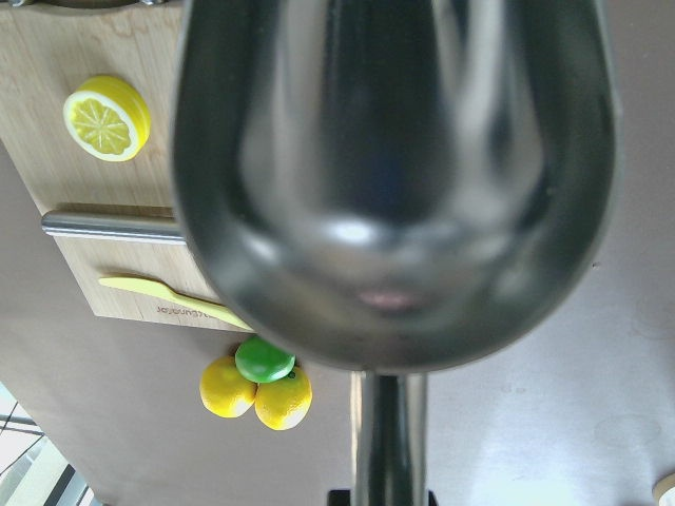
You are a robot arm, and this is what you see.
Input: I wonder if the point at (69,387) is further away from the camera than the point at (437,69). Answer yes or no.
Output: yes
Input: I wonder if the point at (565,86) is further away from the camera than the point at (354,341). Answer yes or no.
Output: yes
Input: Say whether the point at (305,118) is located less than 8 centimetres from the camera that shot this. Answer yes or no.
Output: no
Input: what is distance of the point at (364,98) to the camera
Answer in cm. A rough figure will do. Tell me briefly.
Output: Maybe 16 centimetres.
